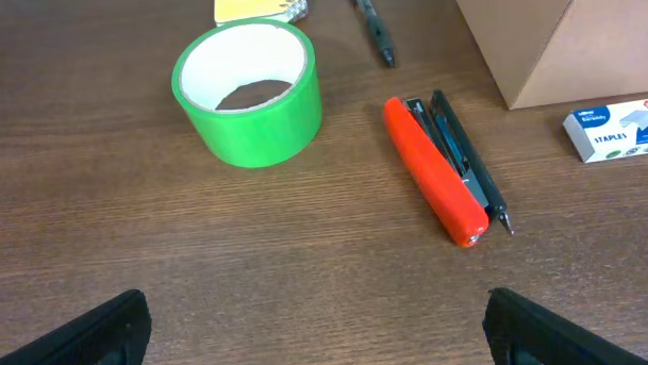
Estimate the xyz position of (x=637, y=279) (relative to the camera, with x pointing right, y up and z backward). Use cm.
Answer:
(16.2, -5.0, -17.6)

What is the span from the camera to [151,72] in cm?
29.0

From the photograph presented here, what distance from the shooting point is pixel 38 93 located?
290mm

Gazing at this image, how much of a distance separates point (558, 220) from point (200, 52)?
240 mm

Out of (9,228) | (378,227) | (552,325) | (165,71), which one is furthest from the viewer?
(165,71)

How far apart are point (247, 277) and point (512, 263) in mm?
146

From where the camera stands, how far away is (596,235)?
189mm

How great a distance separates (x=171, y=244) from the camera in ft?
0.688

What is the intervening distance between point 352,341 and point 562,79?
20.0 cm

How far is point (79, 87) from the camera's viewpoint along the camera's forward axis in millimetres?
288

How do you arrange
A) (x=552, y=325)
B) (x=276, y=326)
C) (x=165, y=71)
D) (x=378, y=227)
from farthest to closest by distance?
(x=165, y=71) → (x=378, y=227) → (x=276, y=326) → (x=552, y=325)

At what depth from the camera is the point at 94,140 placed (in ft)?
0.844

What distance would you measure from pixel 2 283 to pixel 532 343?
275 millimetres

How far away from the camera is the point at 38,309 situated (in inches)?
7.73

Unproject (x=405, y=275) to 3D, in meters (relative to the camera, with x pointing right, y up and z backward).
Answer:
(0.045, -0.051, -0.188)

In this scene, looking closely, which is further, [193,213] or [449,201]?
[193,213]

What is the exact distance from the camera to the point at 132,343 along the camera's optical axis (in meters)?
0.086

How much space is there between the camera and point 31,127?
270 mm

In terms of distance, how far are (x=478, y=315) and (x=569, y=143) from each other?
0.130m

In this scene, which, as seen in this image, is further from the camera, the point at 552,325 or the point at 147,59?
the point at 147,59

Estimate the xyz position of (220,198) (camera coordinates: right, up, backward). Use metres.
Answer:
(-0.067, -0.010, -0.223)

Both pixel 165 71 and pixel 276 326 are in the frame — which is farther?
pixel 165 71

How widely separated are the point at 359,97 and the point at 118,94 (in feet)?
0.642
